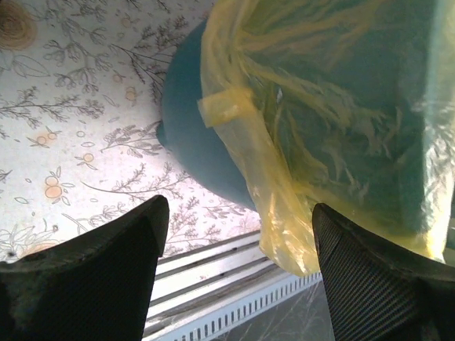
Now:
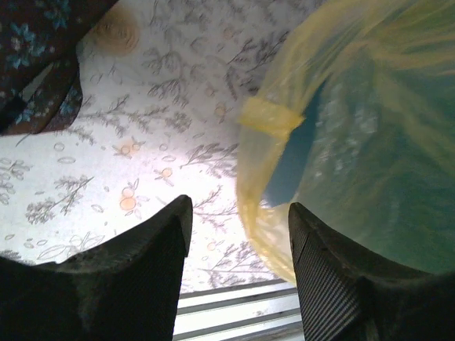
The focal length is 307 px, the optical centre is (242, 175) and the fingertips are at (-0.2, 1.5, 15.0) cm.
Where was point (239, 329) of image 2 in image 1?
[186, 295]
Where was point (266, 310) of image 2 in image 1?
[208, 274]
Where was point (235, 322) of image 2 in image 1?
[181, 289]
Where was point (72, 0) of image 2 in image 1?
out of view
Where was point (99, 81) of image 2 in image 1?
[0, 75]
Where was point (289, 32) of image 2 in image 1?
[185, 19]
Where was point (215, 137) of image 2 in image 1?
[130, 120]
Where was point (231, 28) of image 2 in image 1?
[128, 18]
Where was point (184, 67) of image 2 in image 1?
[88, 56]
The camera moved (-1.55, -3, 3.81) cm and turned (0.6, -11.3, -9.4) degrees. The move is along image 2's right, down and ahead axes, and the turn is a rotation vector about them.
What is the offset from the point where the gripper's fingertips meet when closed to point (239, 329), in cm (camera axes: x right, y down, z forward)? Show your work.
Match in image 1: (186, 295)
Lens distortion: small
Corrected for the turn = (186, 295) rotated by (-0.6, 11.3, 9.4) degrees = (228, 290)
Disparity in y = 290 - 329 = -39 px
Pixels from centre = 290 - 175 = 115 px
Depth = (focal length · move down - pixels from centre · move ahead) / disparity = (307 · (-3) - 115 · 3.81) / (-39) = (-921 - 438.15) / (-39) = -1359.15 / (-39) = 34.9 cm
Right of the camera ≈ -0.3 cm
Down from the camera ≈ 17.7 cm
Offset = (right, down, depth) - fingertips = (-0.3, 17.7, 34.9) - (-0.2, 1.5, 15.0) = (-0.1, 16.2, 19.9) cm
Between the fingers? no
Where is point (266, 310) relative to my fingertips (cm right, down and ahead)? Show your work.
Match in image 1: (208, 274)
Lens distortion: small
Corrected for the turn = (208, 274) rotated by (-0.6, 11.3, 9.4) degrees = (253, 275)
Disparity in y = 275 - 310 = -35 px
Pixels from centre = 275 - 175 = 100 px
Depth = (focal length · move down - pixels from centre · move ahead) / disparity = (307 · (-3) - 100 · 3.81) / (-35) = (-921 - 381) / (-35) = -1302 / (-35) = 37.2 cm
Right of the camera ≈ 2.9 cm
Down from the camera ≈ 16.5 cm
Offset = (right, down, depth) - fingertips = (2.9, 16.5, 37.2) - (-0.2, 1.5, 15.0) = (3.1, 15.0, 22.2) cm
Between the fingers? no
